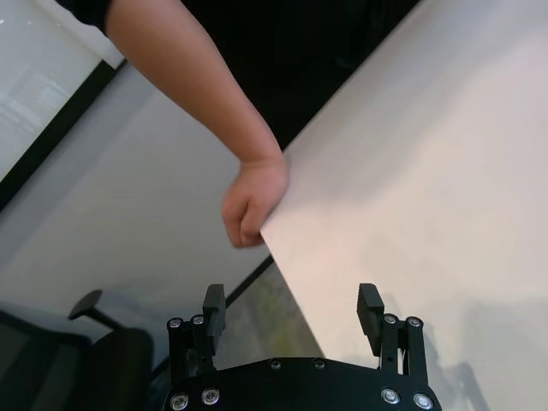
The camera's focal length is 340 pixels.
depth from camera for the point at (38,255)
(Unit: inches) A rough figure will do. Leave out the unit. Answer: 50
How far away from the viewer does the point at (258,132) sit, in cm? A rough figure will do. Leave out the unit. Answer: 37
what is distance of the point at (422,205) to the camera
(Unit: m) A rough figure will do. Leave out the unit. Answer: 0.23
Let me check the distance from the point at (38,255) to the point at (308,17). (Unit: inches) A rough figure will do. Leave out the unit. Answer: 52
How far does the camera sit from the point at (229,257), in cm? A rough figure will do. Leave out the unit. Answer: 156
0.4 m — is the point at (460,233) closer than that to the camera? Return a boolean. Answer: true
